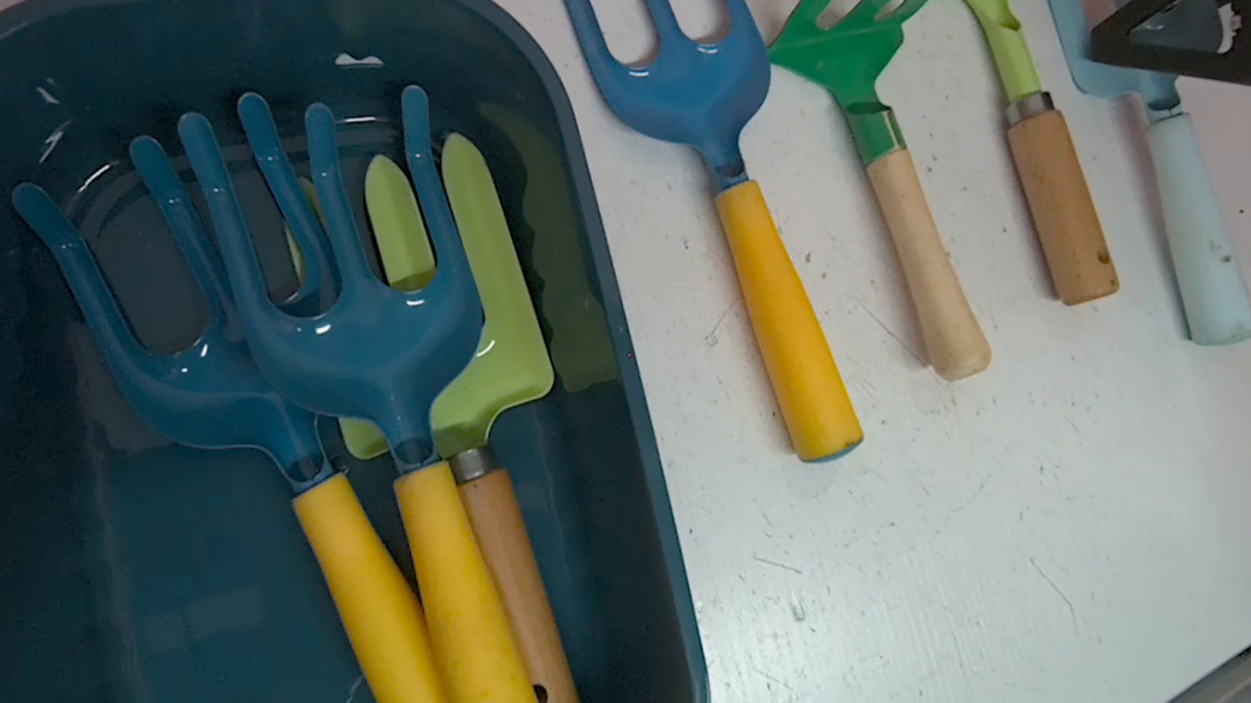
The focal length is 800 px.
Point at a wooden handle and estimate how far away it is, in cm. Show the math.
Location: (956, 343)
Edges: (879, 158), (968, 375)
Span in pixels = √((968 - 879)² + (375 - 158)²) = 235 px
Actual span ≈ 8.8 cm
Depth = focal length × actual span / span in pixels = 800 × 8.8 / 235 = 30.0 cm
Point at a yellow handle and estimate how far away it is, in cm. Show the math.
Location: (804, 377)
Edges: (733, 186), (834, 455)
Span in pixels = √((834 - 733)² + (455 - 186)²) = 287 px
Actual span ≈ 10.0 cm
Depth = focal length × actual span / span in pixels = 800 × 10.0 / 287 = 27.9 cm
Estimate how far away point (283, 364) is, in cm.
23.9
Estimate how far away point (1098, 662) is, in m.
0.342
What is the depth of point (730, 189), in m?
0.304
